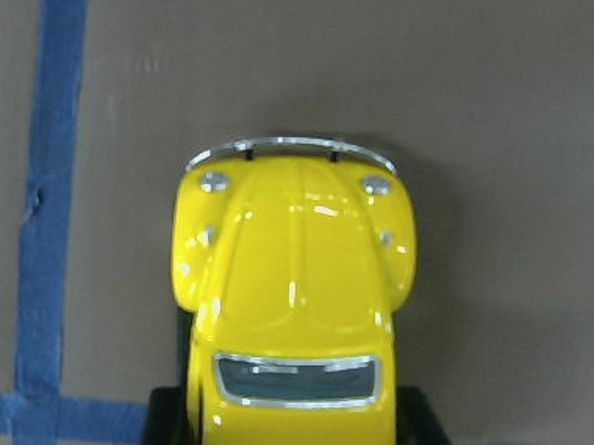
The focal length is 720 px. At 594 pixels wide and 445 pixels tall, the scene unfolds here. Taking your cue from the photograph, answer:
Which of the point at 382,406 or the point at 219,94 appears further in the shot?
the point at 219,94

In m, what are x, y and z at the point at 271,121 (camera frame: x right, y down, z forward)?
(-0.006, -0.022, 0.159)

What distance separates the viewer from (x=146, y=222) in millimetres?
160

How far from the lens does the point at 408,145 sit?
0.534 feet

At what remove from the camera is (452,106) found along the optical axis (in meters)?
0.162

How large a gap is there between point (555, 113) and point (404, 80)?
3.5 centimetres

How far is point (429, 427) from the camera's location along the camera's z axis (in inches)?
5.61

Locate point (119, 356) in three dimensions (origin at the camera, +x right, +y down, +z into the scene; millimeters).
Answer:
(-40, 30, 164)

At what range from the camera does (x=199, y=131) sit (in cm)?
15.8

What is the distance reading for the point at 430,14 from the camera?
0.521 ft

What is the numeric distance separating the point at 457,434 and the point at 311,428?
0.185 feet

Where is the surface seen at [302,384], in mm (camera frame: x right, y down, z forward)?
(1, 29, 133)

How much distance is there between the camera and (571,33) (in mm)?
163

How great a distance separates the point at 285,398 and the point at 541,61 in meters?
0.093

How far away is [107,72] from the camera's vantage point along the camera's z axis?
0.504ft

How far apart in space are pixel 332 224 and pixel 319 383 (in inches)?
1.17

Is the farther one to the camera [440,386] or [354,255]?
[440,386]

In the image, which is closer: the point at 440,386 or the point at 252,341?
the point at 252,341

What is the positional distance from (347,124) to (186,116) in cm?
3.6

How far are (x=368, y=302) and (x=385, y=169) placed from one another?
3.6 cm

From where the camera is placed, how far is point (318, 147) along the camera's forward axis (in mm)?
162
